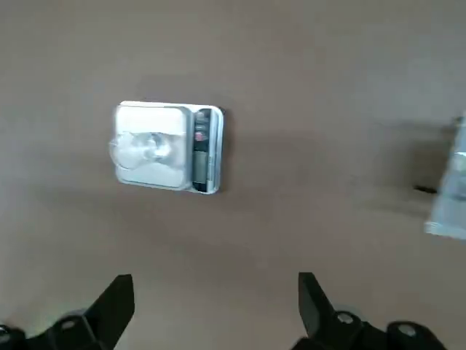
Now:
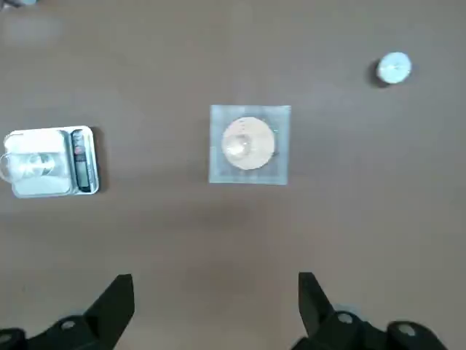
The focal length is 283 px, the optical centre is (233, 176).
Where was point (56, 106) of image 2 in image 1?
[178, 76]
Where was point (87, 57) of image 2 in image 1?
[229, 12]
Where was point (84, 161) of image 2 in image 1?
[205, 151]
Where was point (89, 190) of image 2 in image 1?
[204, 189]
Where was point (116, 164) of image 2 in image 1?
[244, 160]
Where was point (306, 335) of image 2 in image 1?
on the gripper
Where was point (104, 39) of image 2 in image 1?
out of view
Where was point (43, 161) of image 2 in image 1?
[156, 144]
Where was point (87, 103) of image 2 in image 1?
[218, 76]
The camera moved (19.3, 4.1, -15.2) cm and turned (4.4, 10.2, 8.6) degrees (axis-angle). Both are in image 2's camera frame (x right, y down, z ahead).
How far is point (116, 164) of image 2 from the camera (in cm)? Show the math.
Same point in image 1: (244, 160)
Lens distortion: small
With the camera's turn undone = (244, 160) rotated by (-4.4, -10.2, -8.6) degrees = (193, 184)
Shift in x = 193 - 116 = 77 px
Pixels from centre = 193 - 233 = -40 px
Depth = (focal length * move right - pixels from centre * move ahead) / shift = (283 * 19.3 - (-40) * (-15.2)) / 77 = (5461.9 - 608) / 77 = 4853.9 / 77 = 63.0 cm
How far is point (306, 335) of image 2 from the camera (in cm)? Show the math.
Same point in image 1: it moves with the camera, so can't triangulate
Estimated depth ~ 61.4 cm
